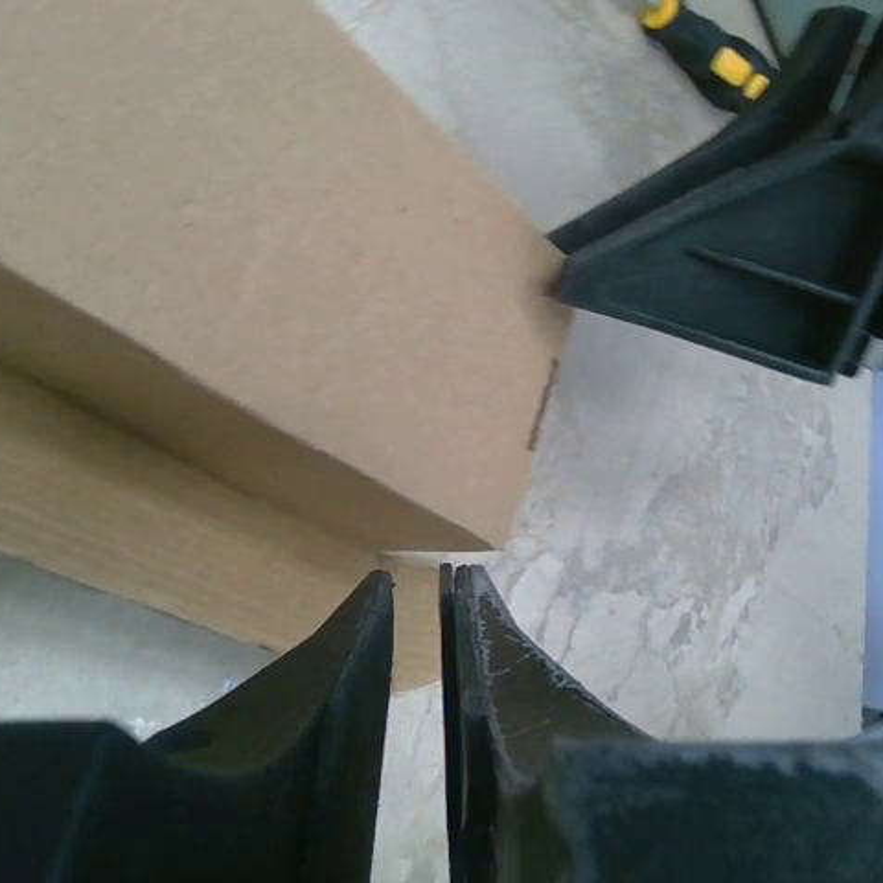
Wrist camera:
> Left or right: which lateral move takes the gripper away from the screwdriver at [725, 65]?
left
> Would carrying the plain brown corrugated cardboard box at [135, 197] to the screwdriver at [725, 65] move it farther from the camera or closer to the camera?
farther
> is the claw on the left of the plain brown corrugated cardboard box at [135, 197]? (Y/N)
N
